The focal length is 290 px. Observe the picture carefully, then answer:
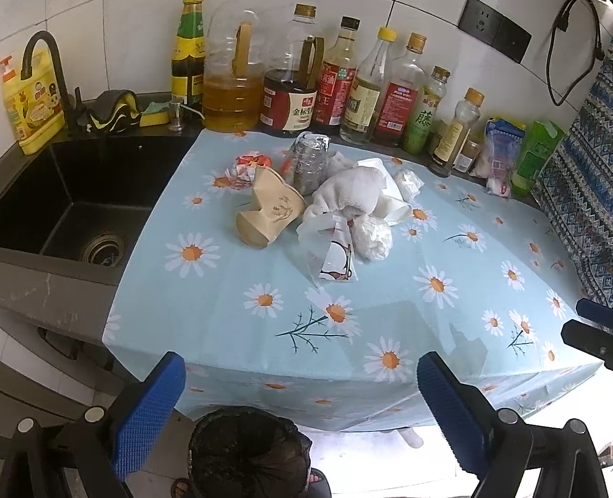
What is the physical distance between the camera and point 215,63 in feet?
1.330

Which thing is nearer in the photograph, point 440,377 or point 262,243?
point 440,377

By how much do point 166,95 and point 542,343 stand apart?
85.3cm

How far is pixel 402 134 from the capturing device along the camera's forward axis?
560 millimetres

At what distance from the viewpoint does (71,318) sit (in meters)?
0.228

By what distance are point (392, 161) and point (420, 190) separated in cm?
8.9

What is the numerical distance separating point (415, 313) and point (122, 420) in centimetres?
31.1

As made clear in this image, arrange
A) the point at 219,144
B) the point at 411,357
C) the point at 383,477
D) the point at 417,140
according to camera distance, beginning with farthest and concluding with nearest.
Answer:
the point at 383,477 > the point at 417,140 > the point at 219,144 > the point at 411,357

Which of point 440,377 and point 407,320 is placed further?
point 407,320

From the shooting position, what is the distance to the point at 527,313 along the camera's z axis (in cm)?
34.7

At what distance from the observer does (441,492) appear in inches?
31.56

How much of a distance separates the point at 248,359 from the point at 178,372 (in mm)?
160

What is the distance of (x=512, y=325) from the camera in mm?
327

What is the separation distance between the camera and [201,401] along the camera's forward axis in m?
0.428

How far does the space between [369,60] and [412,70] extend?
0.089 m

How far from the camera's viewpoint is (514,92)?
453 millimetres

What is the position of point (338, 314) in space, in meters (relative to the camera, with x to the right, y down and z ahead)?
(0.034, 0.068, 0.294)

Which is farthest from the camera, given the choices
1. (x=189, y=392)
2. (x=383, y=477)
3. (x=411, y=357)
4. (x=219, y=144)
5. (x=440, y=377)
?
(x=383, y=477)

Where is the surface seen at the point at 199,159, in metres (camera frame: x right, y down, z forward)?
(-0.172, -0.148, 0.429)

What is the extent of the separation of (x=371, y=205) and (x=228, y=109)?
327 mm

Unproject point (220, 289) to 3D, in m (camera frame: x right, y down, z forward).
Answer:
(-0.090, 0.042, 0.288)

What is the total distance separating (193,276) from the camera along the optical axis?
0.292m

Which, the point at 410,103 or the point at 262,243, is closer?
the point at 262,243
